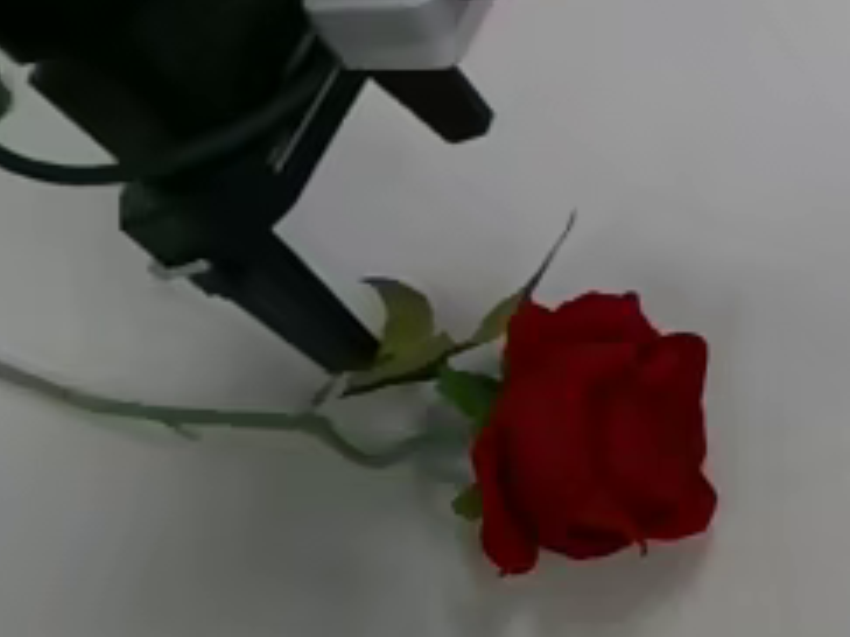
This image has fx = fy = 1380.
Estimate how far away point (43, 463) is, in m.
0.517
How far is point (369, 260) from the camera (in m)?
0.551
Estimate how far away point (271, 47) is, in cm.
39.9
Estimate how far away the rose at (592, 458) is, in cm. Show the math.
True size: about 8.1 cm
Edges: (581, 299), (599, 554)
Size in pixels = sqrt((599 - 581)^2 + (554 - 299)^2) = 256 px
Depth = focal length * true size / size in pixels = 1380 * 8.1 / 256 = 43.7 cm
